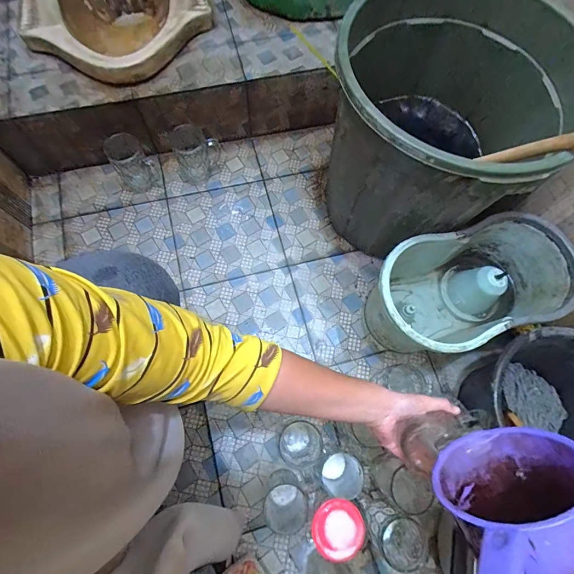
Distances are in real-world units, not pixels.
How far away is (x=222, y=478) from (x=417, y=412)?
418 millimetres

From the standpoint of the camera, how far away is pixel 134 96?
28.83 inches

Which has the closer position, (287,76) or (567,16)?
(567,16)

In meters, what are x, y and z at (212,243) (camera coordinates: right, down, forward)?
(-0.179, -0.105, 0.811)

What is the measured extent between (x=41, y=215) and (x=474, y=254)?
101.6cm

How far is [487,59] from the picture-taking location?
632 mm

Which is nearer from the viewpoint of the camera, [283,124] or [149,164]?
[149,164]

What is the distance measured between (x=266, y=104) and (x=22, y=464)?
2.774 feet

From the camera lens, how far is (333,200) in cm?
79.1

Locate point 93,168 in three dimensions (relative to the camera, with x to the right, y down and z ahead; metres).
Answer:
(-0.488, -0.297, 0.844)

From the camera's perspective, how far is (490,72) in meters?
0.645

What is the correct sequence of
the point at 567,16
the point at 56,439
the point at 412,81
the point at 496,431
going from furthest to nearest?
the point at 412,81, the point at 567,16, the point at 496,431, the point at 56,439

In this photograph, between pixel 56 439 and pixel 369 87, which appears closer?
pixel 56 439

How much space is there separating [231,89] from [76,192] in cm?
45.3

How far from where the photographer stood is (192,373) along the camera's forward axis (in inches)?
12.55

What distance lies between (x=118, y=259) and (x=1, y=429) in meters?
0.205

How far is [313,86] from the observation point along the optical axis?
0.789 metres

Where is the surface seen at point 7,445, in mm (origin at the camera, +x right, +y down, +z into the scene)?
(-145, 82, 174)

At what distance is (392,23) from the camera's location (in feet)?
1.907

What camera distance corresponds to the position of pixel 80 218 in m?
0.806

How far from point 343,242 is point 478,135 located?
0.376 meters

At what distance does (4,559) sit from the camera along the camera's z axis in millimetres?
162

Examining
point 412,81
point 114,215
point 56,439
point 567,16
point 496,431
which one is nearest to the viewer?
point 56,439
